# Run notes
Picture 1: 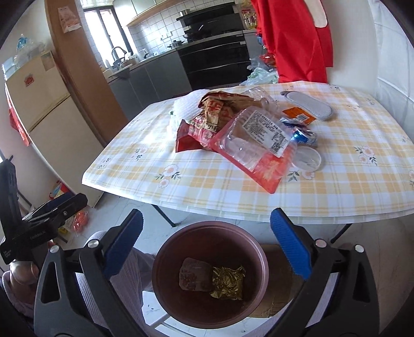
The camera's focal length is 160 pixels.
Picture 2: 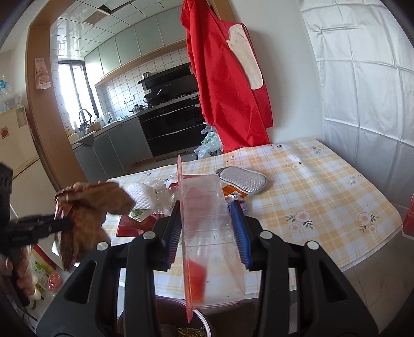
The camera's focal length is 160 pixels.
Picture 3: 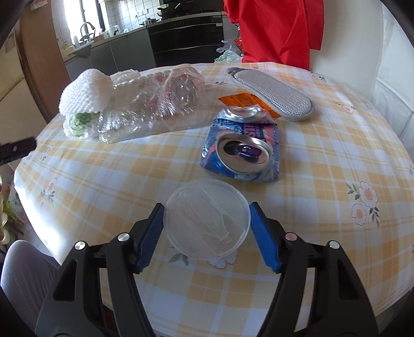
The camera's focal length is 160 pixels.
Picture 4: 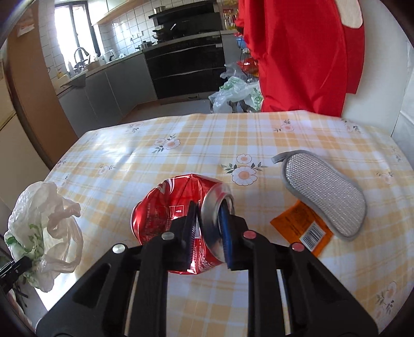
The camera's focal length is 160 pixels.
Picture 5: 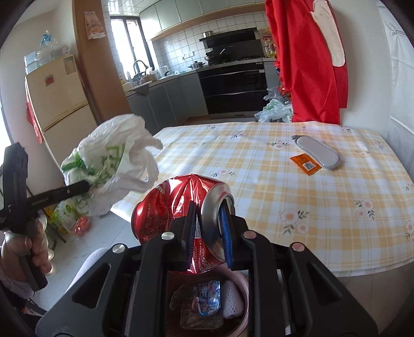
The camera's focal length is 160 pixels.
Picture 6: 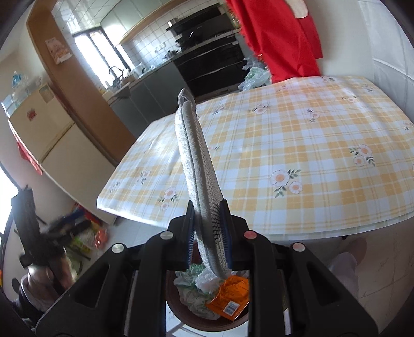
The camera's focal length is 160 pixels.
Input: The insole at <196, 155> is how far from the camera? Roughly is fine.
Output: 11 centimeters
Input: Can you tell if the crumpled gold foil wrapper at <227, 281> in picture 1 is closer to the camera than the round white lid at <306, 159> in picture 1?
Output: no
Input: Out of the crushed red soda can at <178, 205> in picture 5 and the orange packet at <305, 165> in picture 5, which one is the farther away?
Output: the orange packet
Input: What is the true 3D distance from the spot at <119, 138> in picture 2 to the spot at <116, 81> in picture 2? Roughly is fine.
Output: 127 centimeters
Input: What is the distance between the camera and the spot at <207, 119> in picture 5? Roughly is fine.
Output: 232 centimeters
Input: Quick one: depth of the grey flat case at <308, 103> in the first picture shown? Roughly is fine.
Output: 37 centimeters
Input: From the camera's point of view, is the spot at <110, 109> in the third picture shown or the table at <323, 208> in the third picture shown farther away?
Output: the spot at <110, 109> in the third picture shown
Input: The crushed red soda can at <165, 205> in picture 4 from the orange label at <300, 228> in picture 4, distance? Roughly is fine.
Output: 16 centimeters
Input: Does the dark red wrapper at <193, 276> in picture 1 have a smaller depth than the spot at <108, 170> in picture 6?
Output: yes
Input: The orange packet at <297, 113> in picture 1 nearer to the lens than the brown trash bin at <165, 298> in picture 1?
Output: no
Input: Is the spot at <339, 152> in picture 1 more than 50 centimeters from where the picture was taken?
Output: no
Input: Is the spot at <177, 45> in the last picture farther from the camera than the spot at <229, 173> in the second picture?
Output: yes
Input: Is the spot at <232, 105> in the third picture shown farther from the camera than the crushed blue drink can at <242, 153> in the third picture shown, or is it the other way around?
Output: the spot at <232, 105> in the third picture shown
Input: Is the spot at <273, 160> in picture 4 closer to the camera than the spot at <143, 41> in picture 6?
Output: yes
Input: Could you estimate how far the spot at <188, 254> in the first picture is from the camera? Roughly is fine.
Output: 40 centimeters
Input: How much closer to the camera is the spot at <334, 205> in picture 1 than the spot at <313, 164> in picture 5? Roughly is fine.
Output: 18 centimeters
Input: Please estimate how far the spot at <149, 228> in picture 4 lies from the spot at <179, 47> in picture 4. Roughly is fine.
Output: 183 centimeters
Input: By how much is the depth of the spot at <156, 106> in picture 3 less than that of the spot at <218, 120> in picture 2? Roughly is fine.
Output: 45 centimeters
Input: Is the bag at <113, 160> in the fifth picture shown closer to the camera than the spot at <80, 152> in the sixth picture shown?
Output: yes
